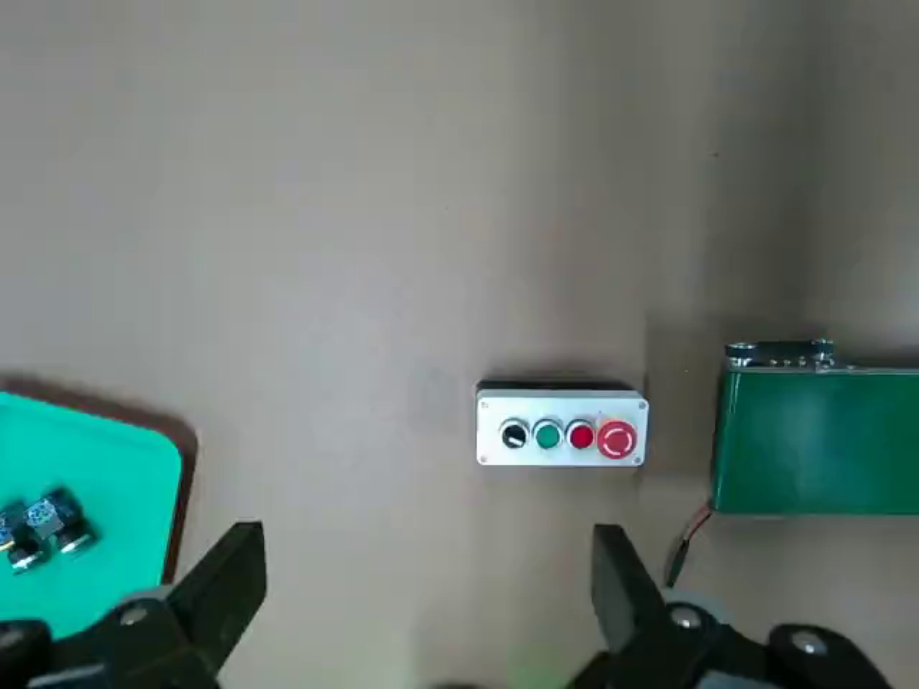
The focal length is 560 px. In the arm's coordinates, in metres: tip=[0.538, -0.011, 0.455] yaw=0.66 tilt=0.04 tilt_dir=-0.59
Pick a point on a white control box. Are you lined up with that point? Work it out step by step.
White control box: pixel (527, 427)
Where the gripper would land: (455, 329)
Error right in the image ≈ 0.071 m
Error up in the image ≈ -0.089 m
Image right, in the arm's axes = (cos(yaw), sin(yaw)) = (cos(0.66), sin(0.66)) = (0.790, 0.613)
Image up, in the arm's axes = (-sin(yaw), cos(yaw)) = (-0.613, 0.790)
Move = error right × image right + error up × image up = 0.071 × (0.790, 0.613) + (-0.089) × (-0.613, 0.790) = (0.111, -0.027) m
Goal = tip + move = (0.538, -0.011) + (0.111, -0.027) = (0.649, -0.038) m
Length of the move = √(0.111² + (-0.027)²) = 0.114 m
Lined up (within 0.02 m)? 0.114 ≥ 0.02, so no
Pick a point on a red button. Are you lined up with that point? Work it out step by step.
Red button: pixel (618, 438)
Where the gripper would land: (455, 329)
Error right in the image ≈ 0.158 m
Error up in the image ≈ -0.098 m
Image right, in the arm's axes = (cos(yaw), sin(yaw)) = (cos(0.66), sin(0.66)) = (0.790, 0.613)
Image up, in the arm's axes = (-sin(yaw), cos(yaw)) = (-0.613, 0.790)
Move = error right × image right + error up × image up = 0.158 × (0.790, 0.613) + (-0.098) × (-0.613, 0.790) = (0.185, 0.019) m
Goal = tip + move = (0.538, -0.011) + (0.185, 0.019) = (0.723, 0.008) m
Length of the move = √(0.185² + 0.019²) = 0.186 m
Lined up (within 0.02 m)? 0.186 ≥ 0.02, so no
